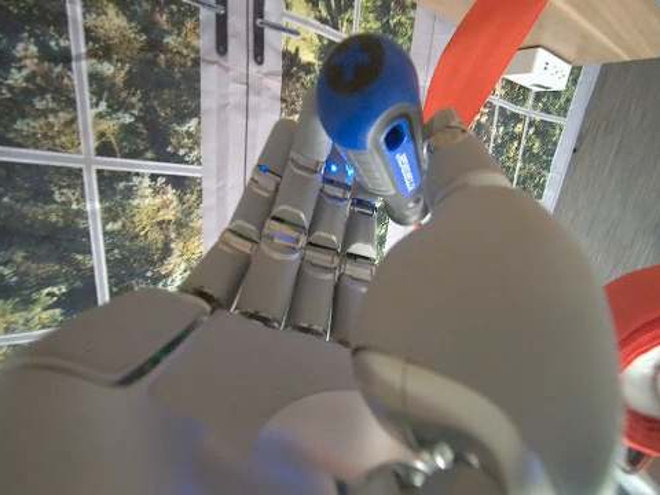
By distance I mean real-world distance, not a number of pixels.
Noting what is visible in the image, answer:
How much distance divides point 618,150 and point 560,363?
2054 mm

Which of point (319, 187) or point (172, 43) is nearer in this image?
point (319, 187)

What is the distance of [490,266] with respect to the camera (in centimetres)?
5.1

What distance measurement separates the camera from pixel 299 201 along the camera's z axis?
0.118 metres

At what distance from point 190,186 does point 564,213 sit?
1.983 meters

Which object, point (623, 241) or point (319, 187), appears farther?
point (623, 241)

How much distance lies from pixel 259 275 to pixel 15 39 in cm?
40.8

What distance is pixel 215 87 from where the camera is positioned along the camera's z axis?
1.332 ft

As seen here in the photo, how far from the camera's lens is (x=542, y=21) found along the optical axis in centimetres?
49.0

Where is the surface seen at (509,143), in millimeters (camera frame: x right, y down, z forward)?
(444, -236, 731)

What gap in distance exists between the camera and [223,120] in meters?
0.420

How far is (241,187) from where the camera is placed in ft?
1.485

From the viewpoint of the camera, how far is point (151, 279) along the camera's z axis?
0.437m

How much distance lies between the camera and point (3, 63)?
1.077 feet

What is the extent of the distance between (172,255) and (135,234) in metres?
0.049

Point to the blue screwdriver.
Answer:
[376, 117]

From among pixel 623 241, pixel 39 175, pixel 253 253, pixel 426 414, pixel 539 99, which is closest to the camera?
pixel 426 414

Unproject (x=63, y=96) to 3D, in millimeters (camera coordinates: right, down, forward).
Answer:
(-281, -147, 352)
